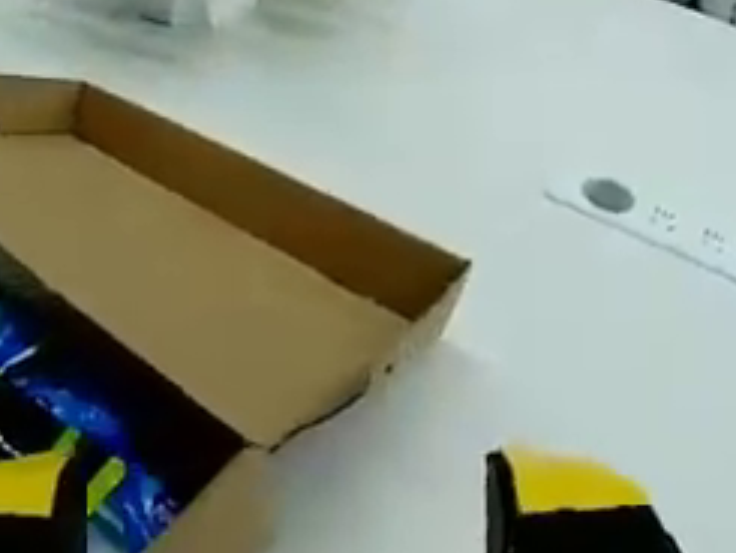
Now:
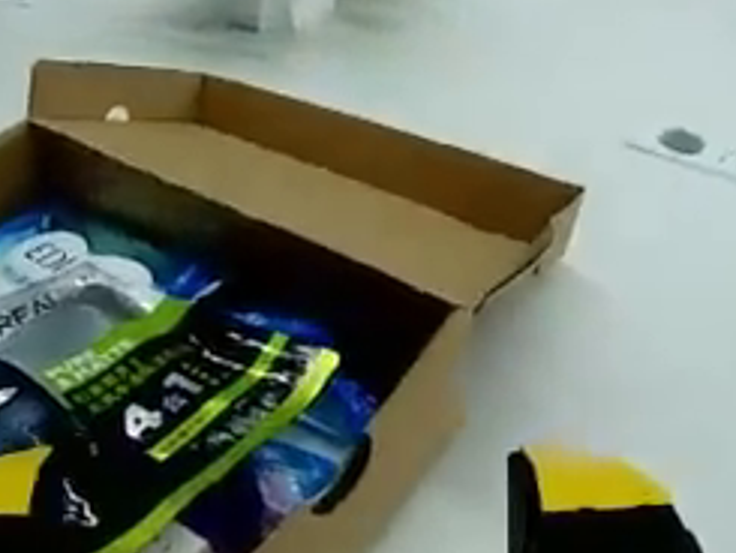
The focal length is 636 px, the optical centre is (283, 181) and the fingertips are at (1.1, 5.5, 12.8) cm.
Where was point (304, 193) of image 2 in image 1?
[170, 241]
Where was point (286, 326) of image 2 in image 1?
[83, 418]
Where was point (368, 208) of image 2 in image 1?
[238, 266]
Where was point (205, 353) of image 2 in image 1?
out of view
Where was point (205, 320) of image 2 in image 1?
[4, 398]
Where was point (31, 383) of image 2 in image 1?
out of view
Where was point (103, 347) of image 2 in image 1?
out of view
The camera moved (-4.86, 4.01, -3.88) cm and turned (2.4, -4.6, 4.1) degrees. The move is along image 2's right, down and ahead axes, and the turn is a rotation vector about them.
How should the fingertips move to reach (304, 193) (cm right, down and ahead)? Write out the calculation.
In image 1: (170, 241)
Lens distortion: small
With the camera's turn undone = (170, 241) rotated by (-2.4, 4.6, -4.1) degrees = (227, 273)
Parallax in y = 273 − 193 = 80 px
Pixels from centre = 273 − 181 = 92 px
Depth = (focal length × move down − pixels from centre × move ahead) / parallax = (636 × 4.01 − 92 × (-3.88)) / 80 = (2550.36 − (-356.96)) / 80 = 2907.32 / 80 = 36.3 cm
Right of the camera = (x − centre x) × depth / focal length = (304 − 283) × 36.3 / 636 = 1.2 cm
Down from the camera = (y − centre y) × depth / focal length = (193 − 181) × 36.3 / 636 = 0.7 cm
Offset = (right, down, depth) − fingertips = (1.2, 0.7, 36.3) − (1.1, 5.5, 12.8) = (0.1, -4.8, 23.5) cm
Between the fingers? no
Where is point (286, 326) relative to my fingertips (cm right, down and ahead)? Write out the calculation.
In image 1: (83, 418)
Lens distortion: too large to triangulate
Estimated depth ≈ 24.7 cm
Right of the camera = (x − centre x) × depth / focal length = (286 − 283) × 24.7 / 636 = 0.1 cm
Down from the camera = (y − centre y) × depth / focal length = (326 − 181) × 24.7 / 636 = 5.6 cm
Offset = (right, down, depth) − fingertips = (0.1, 5.6, 24.7) − (1.1, 5.5, 12.8) = (-1.0, 0.1, 11.9) cm
Between the fingers? no
